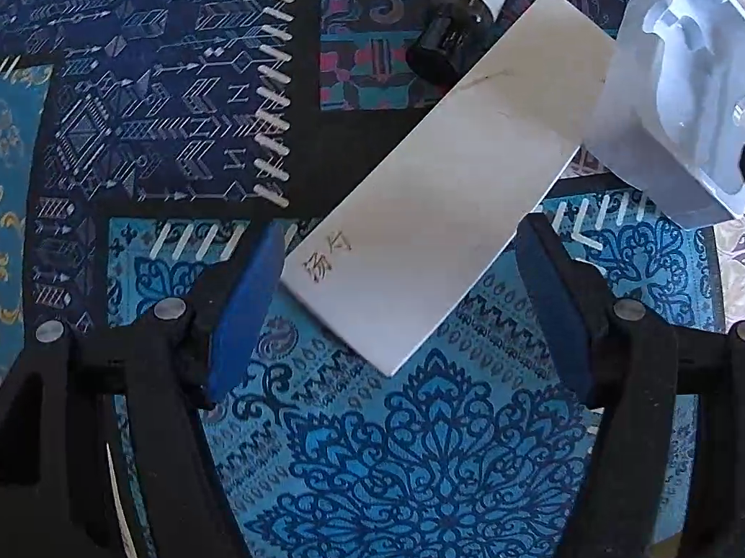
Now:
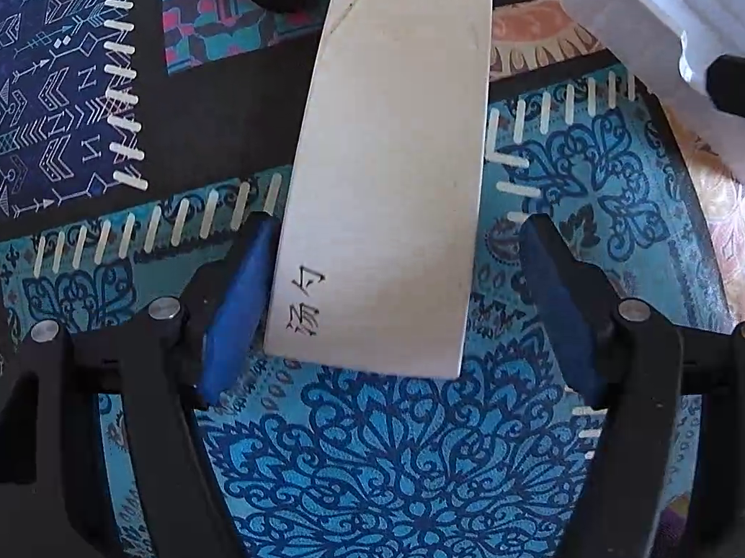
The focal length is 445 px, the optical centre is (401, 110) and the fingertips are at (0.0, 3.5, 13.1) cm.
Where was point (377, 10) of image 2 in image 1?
[502, 89]
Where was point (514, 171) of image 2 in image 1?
[591, 251]
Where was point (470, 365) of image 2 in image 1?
[523, 397]
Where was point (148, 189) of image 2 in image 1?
[288, 207]
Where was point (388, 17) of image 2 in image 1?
[509, 97]
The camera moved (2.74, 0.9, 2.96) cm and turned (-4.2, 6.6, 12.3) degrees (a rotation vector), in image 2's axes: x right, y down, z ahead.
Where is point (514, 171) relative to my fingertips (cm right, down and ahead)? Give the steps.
In image 1: (591, 251)
Lens distortion: too large to triangulate
Depth ~ 13.2 cm
Right of the camera ~ 3.5 cm
Down from the camera ~ 1.9 cm
Offset = (right, down, depth) - fingertips = (3.5, 1.9, 13.2) - (0.0, 3.5, 13.1) = (3.5, -1.6, 0.1) cm
Would closing now pinch that exact spot? maybe
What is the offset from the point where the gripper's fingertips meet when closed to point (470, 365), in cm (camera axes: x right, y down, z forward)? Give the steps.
In image 1: (523, 397)
Lens distortion: too large to triangulate
Depth ~ 11.1 cm
Right of the camera ~ 2.0 cm
Down from the camera ~ 7.3 cm
Offset = (right, down, depth) - fingertips = (2.0, 7.3, 11.1) - (0.0, 3.5, 13.1) = (2.0, 3.8, -2.0) cm
Would closing now pinch that exact spot? no
